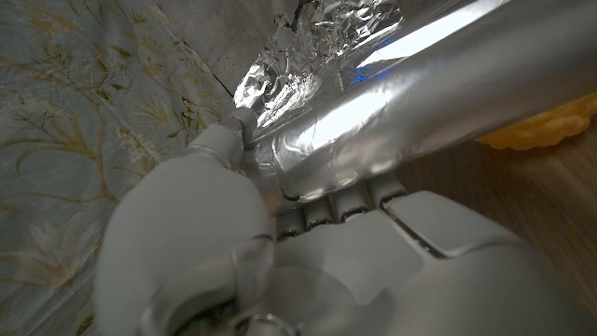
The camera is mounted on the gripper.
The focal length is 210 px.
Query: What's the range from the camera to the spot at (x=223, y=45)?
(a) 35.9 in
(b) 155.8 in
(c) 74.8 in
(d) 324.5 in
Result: (a)
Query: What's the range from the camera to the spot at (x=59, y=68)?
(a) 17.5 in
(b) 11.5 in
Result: (a)
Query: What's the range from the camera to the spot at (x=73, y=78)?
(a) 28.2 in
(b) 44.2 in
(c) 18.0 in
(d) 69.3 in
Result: (c)
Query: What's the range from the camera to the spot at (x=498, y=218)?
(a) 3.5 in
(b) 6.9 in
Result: (b)
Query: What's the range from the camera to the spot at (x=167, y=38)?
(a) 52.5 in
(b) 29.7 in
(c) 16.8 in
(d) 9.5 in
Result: (b)
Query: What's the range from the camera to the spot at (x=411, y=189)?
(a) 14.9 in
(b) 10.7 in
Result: (b)
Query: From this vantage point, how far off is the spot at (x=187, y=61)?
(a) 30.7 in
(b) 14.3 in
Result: (a)
